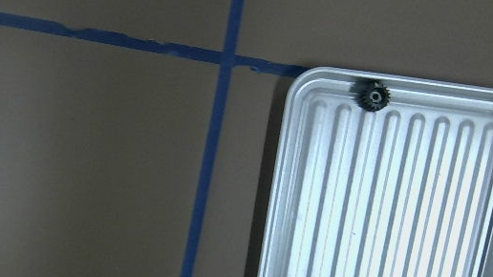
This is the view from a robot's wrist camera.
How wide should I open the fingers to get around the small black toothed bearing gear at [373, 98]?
That'd be about 23 mm.
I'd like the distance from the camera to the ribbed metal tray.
The ribbed metal tray sits about 371 mm away.
